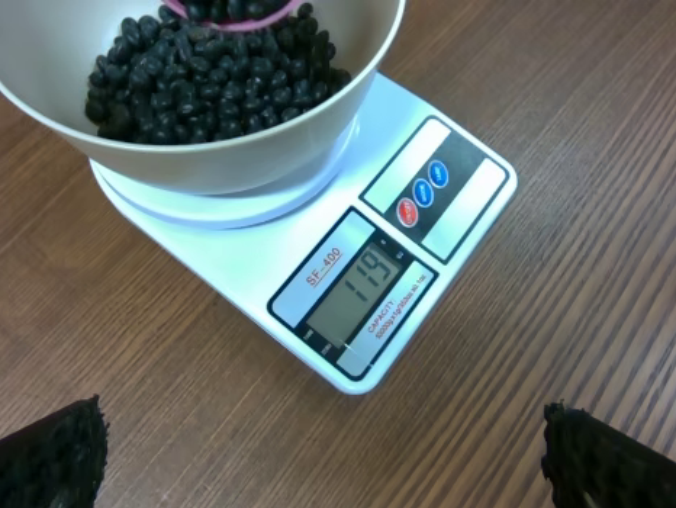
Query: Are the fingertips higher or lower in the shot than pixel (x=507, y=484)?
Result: The fingertips are higher in the shot.
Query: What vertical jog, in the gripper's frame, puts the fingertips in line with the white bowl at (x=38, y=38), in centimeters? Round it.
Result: Move 7 cm up.
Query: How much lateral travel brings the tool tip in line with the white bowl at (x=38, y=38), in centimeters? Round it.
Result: I'd say 13 cm to the left.
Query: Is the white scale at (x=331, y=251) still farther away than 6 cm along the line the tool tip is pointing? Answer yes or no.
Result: yes
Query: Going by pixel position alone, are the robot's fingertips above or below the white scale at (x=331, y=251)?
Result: The robot's fingertips appear below the white scale at (x=331, y=251) in the image.
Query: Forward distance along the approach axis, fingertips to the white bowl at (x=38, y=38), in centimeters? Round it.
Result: Approximately 16 cm.
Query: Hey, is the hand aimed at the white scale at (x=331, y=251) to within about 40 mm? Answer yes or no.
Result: yes
